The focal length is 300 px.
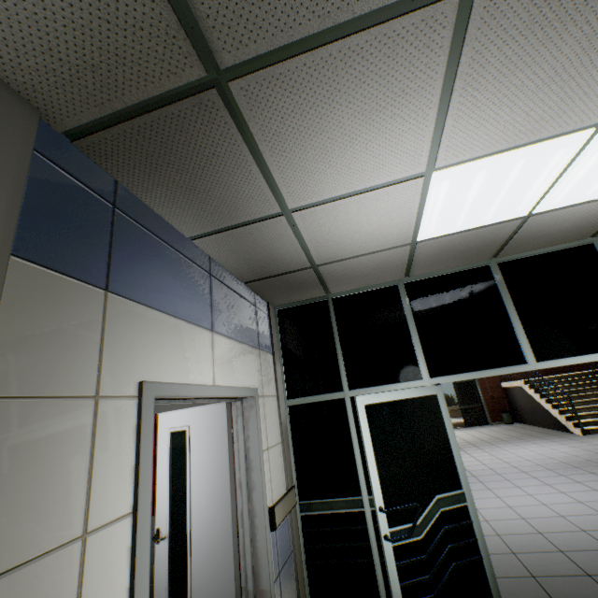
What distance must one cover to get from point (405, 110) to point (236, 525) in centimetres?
325

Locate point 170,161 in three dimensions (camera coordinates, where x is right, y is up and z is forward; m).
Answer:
(-0.70, 0.75, 1.63)

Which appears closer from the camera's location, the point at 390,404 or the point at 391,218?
the point at 391,218

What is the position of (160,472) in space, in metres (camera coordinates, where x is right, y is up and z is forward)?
(-1.41, -1.76, 3.04)

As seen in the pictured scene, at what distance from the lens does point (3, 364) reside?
100 centimetres

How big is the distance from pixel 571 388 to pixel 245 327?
45.2 feet

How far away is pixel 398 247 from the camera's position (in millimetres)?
2969

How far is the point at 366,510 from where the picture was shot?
3143 mm

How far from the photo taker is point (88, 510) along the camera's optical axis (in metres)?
1.16

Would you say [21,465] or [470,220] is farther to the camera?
[470,220]

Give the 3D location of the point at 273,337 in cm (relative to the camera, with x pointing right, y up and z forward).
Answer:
(-33, -49, 379)

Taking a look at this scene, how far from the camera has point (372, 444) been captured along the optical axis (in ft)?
9.84

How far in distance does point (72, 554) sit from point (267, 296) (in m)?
2.86

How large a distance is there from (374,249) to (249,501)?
254 centimetres

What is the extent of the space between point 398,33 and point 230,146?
0.89m

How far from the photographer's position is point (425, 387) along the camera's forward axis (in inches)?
130

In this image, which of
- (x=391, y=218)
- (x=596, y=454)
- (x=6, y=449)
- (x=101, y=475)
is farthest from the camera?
(x=596, y=454)

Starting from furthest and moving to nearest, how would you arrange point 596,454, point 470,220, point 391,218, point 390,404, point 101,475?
point 596,454
point 390,404
point 470,220
point 391,218
point 101,475

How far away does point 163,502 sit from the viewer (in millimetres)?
2926

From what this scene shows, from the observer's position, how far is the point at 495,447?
30.2 feet

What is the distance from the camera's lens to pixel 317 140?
1628 millimetres

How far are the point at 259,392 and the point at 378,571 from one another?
2117 millimetres

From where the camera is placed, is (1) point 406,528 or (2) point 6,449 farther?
(1) point 406,528
